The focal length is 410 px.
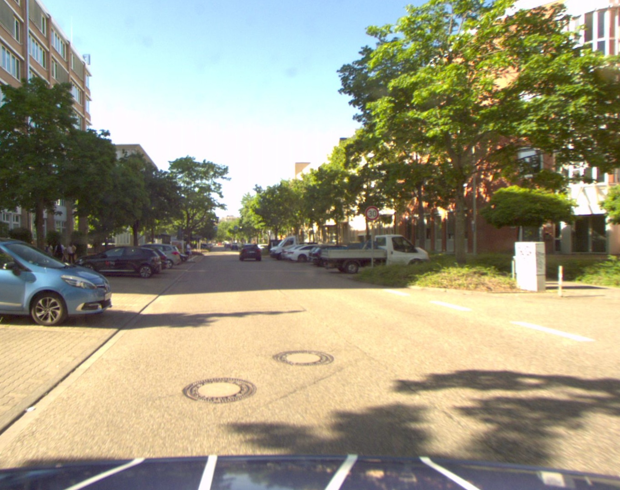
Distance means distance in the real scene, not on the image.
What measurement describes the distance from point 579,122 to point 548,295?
15.9 ft

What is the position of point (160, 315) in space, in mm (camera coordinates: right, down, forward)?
(-3642, 1691, 9358)

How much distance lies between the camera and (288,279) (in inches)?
687

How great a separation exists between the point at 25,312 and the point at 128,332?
76.8 inches

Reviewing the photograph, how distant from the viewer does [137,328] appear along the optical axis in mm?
7888

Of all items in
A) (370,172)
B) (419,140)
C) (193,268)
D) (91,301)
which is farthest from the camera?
(370,172)

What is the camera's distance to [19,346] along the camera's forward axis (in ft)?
18.9

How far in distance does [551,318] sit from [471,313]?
1.39 m

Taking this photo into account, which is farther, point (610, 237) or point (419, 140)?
point (610, 237)

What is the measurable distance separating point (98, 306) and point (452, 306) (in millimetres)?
8312

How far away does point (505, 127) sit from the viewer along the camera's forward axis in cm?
1320

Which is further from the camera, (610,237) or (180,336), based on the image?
(610,237)

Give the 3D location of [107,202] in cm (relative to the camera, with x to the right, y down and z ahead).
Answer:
(-1047, -221, 1942)

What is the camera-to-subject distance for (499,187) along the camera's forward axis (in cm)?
3103

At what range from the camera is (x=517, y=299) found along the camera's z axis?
1302cm

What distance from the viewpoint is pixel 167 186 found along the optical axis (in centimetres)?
3869

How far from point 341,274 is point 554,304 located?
9.55 metres

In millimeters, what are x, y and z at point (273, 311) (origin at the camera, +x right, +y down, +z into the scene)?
(-962, 1541, 9612)

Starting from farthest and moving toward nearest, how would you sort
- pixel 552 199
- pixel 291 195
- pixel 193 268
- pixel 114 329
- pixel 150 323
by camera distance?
pixel 291 195 → pixel 193 268 → pixel 552 199 → pixel 150 323 → pixel 114 329

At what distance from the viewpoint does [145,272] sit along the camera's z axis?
1749 centimetres

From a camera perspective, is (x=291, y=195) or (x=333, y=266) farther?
(x=291, y=195)

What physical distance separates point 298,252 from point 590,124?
23.6m

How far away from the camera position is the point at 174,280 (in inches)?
716
